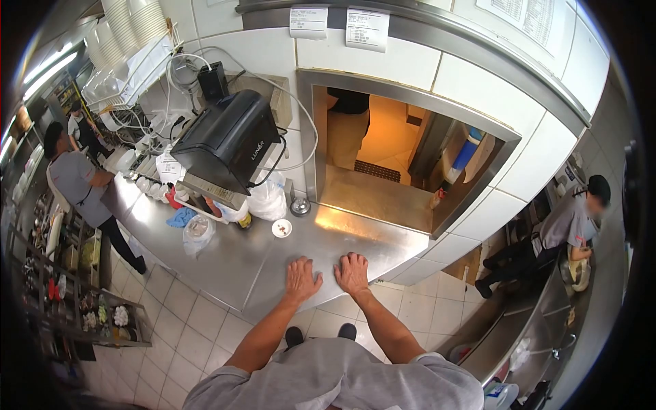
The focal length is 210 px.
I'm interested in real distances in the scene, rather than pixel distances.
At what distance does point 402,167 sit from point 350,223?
152.0 centimetres

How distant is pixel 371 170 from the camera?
6.647 ft

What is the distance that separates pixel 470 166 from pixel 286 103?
571 millimetres

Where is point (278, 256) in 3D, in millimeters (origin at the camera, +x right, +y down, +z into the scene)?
(-146, 219, 720)

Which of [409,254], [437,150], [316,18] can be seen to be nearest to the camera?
[316,18]

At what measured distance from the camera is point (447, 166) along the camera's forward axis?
55.69 inches

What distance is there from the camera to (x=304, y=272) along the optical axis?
2.027ft

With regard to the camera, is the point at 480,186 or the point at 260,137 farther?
the point at 480,186

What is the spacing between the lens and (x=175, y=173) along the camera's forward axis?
40.2 cm

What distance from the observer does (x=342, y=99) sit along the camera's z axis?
1.04 m

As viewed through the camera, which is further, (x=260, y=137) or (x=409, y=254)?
(x=409, y=254)

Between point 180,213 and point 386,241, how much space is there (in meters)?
0.87

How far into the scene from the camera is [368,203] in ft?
2.77

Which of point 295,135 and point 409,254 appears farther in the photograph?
point 409,254

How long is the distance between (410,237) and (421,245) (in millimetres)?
59

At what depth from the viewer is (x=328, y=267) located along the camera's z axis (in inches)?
27.15

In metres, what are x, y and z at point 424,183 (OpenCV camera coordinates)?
(1.040, -0.108, 1.886)

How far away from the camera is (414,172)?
1.99m

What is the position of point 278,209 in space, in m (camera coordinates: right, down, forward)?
(-0.142, 0.050, 0.727)

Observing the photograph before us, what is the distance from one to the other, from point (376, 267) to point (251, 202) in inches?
19.13

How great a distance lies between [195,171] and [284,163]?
298mm

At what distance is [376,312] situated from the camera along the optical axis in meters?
0.51

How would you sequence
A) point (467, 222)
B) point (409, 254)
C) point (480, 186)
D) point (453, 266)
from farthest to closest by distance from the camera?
point (453, 266) → point (409, 254) → point (467, 222) → point (480, 186)
